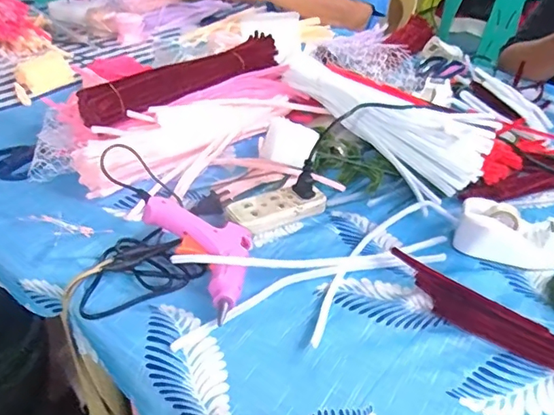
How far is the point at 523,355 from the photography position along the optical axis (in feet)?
1.408

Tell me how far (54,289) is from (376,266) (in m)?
0.310

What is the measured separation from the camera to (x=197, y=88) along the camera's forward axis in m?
0.664

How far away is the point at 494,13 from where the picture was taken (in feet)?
5.698

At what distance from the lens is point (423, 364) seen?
16.21 inches

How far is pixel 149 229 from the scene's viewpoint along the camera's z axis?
0.534 metres

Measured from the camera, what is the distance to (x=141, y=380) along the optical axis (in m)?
0.389

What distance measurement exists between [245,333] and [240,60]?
0.434 meters

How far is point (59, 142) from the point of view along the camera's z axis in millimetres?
654

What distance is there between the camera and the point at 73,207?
1.821ft

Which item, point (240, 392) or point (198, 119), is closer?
point (240, 392)

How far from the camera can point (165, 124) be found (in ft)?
2.041

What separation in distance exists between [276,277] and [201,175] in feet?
0.632

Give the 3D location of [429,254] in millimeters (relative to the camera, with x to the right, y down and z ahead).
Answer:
(159, 49, 527)

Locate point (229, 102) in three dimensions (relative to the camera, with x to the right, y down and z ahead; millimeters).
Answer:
(-62, -137, 665)

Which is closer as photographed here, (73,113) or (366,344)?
(366,344)

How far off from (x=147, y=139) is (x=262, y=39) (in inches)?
10.49

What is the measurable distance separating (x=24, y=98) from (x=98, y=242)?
0.405 metres

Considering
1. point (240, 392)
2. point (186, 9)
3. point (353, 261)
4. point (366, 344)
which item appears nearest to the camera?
point (240, 392)

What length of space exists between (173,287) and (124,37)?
0.748 m

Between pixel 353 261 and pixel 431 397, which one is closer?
pixel 431 397

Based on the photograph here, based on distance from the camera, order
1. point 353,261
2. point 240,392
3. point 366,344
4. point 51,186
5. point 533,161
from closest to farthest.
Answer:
point 240,392 < point 366,344 < point 353,261 < point 51,186 < point 533,161

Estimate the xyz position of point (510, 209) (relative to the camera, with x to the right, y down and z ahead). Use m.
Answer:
(0.245, 0.002, 0.533)
